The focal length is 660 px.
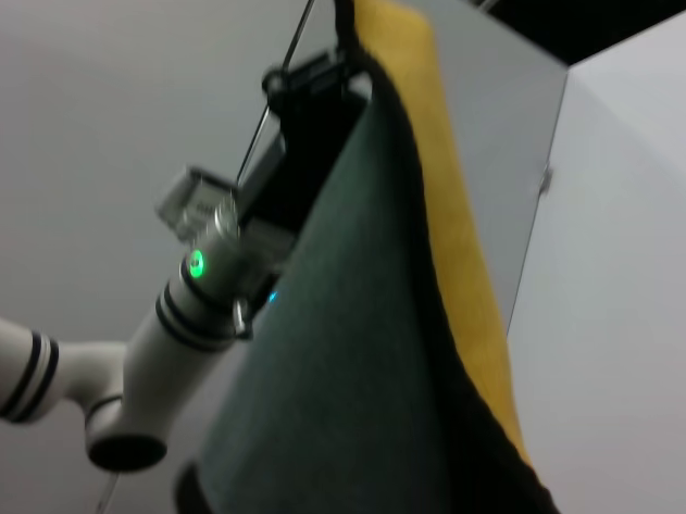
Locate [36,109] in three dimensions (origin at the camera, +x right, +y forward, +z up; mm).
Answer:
(-302, 658, 146)

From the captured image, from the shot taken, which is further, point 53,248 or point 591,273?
point 591,273

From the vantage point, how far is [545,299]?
876mm

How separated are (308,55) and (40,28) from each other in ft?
0.989

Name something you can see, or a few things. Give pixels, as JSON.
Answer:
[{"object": "towel", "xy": [353, 355]}]

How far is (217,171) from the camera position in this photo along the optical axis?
73.2 cm

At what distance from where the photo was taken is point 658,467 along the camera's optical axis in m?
0.659

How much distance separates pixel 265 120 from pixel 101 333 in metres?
0.303

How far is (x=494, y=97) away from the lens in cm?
95.9

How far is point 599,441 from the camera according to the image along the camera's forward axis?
721mm

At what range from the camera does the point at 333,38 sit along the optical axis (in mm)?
844

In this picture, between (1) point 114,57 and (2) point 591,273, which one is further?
(2) point 591,273

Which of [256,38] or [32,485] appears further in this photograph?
[256,38]

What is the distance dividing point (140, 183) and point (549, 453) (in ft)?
1.794

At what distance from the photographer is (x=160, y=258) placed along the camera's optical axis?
2.238ft

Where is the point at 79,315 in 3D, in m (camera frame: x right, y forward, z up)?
(-0.251, 0.636, -0.056)

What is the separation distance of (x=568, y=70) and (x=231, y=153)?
23.63 inches

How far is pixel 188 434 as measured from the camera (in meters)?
0.660
